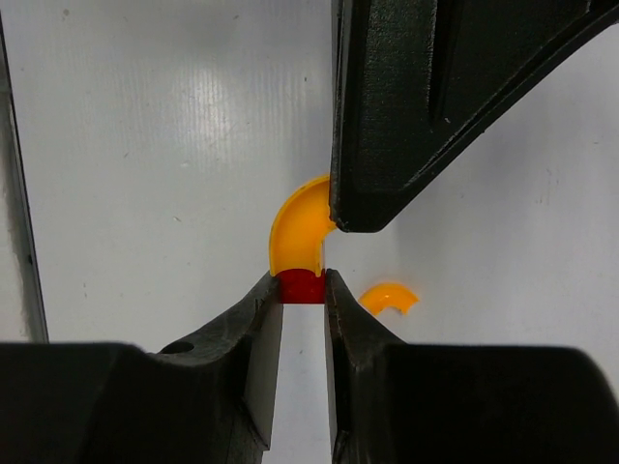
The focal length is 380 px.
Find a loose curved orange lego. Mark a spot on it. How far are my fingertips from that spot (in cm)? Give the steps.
Where the fingertips would meet: pixel (303, 277), depth ≈ 14.9 cm
Loose curved orange lego: pixel (388, 297), depth ≈ 28.3 cm
Ahead = object depth - fingertip depth = 28.3 - 14.9 = 13.4 cm
Right of the fingertips ≈ 5.8 cm
Down from the fingertips ≈ 3.2 cm
Total distance = √(ahead² + right² + down²) = √(13.4² + 5.8² + 3.2²) = 14.9 cm
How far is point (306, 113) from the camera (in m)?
0.27
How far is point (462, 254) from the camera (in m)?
0.28
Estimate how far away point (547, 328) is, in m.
0.29
